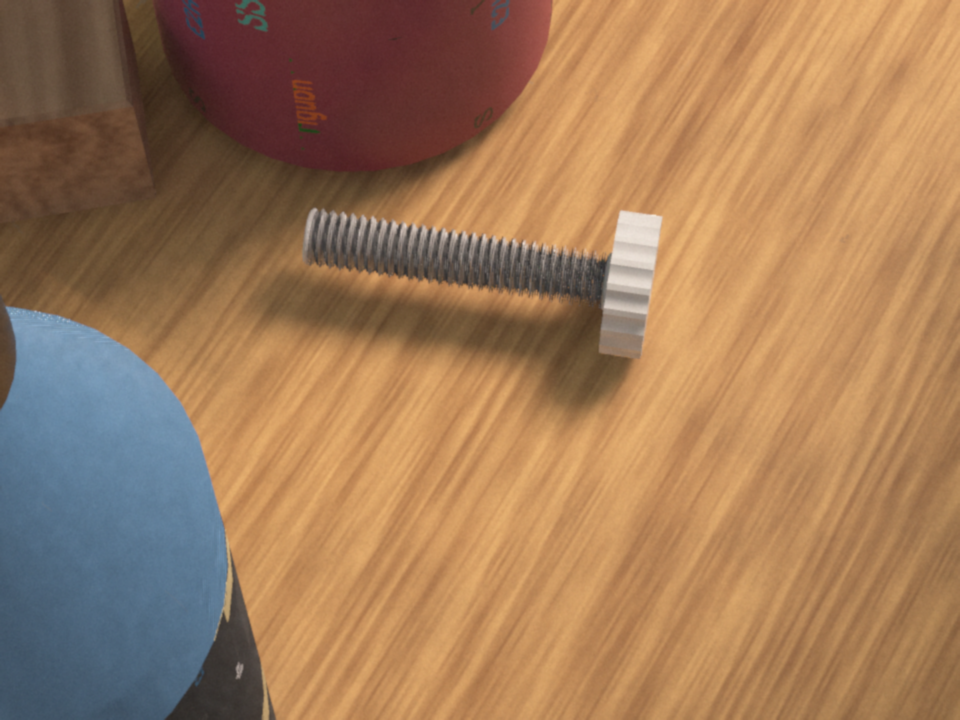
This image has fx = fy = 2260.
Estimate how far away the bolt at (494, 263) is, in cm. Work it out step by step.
Real size: about 7.1 cm
Opposite edges: (304, 235), (651, 287)
Apparent size = sqrt((651 - 304)^2 + (287 - 235)^2) = 351 px
Distance from the camera = focal length * real size / apparent size = 2260 * 7.1 / 351 = 45.7 cm
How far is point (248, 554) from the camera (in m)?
0.441
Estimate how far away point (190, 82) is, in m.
0.472
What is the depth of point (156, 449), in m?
0.289
